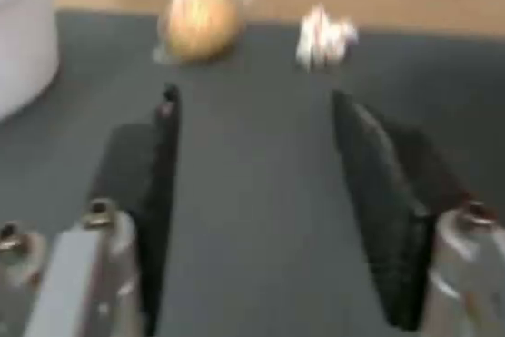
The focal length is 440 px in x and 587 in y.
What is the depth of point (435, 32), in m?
0.46
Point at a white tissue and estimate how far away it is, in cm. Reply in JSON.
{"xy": [327, 37], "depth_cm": 42.8}
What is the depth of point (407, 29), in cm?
46.7
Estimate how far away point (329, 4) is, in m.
0.55
